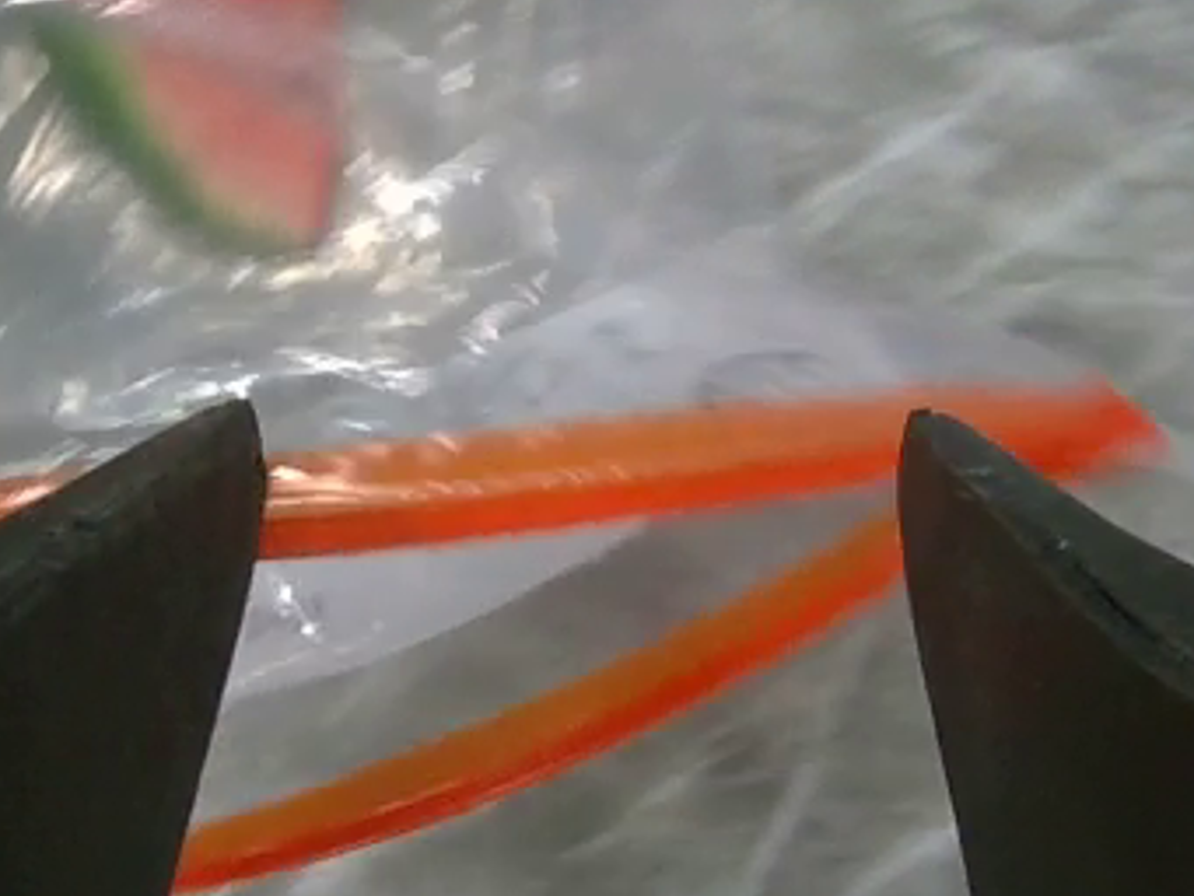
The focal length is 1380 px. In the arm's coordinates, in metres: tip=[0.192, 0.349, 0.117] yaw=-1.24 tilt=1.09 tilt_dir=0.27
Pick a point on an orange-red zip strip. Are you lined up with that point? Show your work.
Orange-red zip strip: at (635, 467)
Going straight down, the gripper lands at: (533, 492)
Gap right in the picture ≈ 0.017 m
Gap up in the picture ≈ 0.005 m
Picture right, in the arm's axes = (cos(yaw), sin(yaw)) = (cos(-1.24), sin(-1.24)) = (0.325, -0.946)
Picture up, in the arm's axes = (-sin(yaw), cos(yaw)) = (0.946, 0.325)
Move = gap right × picture right + gap up × picture up = 0.017 × (0.325, -0.946) + 0.005 × (0.946, 0.325) = (0.010, -0.014) m
New position = tip + move = (0.192, 0.349) + (0.010, -0.014) = (0.202, 0.335) m
Length of the move = √(0.010² + (-0.014)²) = 0.017 m
Lined up (within 0.02 m)? 0.017 < 0.02, so yes
